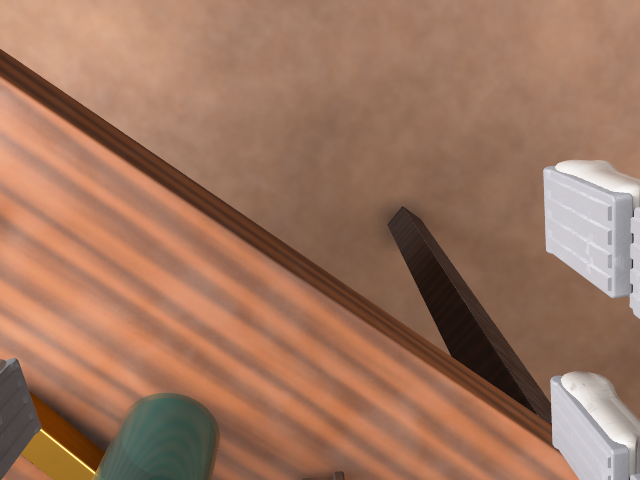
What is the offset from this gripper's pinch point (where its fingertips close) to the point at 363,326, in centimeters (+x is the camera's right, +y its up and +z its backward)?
(3.7, -3.0, -24.4)

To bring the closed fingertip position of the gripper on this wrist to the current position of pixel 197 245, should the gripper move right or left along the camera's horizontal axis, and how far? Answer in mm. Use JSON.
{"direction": "left", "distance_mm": 69}

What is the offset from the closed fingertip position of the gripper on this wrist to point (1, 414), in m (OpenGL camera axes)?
(-0.064, -0.011, 0.013)

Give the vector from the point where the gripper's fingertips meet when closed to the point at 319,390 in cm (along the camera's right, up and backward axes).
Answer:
(0.8, -7.6, -25.8)

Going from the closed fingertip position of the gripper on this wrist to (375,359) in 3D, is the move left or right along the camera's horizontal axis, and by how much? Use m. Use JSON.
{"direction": "right", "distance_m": 0.046}

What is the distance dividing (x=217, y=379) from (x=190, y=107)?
803 millimetres

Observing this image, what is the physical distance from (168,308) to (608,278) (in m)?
0.314

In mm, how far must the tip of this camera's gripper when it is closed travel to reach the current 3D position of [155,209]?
240

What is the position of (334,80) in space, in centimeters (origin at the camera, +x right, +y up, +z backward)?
(2.7, 29.9, -109.3)

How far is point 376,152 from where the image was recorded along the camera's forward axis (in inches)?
44.76

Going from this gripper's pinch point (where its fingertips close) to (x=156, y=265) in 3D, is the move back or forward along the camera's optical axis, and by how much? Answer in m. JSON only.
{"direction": "forward", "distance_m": 0.227}

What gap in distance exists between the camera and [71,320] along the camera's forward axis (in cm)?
38.1

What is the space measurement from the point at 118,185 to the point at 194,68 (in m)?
0.787

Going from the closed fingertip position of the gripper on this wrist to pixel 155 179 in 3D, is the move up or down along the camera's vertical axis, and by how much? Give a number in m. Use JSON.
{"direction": "up", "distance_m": 0.065}

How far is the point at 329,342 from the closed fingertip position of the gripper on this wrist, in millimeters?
251

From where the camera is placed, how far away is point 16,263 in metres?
0.368

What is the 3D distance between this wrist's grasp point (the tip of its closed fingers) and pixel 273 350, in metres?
0.253

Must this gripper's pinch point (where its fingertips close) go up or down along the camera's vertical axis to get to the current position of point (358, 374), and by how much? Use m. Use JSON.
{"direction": "down", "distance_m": 0.064}

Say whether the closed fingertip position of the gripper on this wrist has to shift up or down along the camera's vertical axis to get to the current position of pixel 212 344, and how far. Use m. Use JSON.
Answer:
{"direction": "down", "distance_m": 0.042}

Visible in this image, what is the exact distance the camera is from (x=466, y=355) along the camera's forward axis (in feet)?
2.106
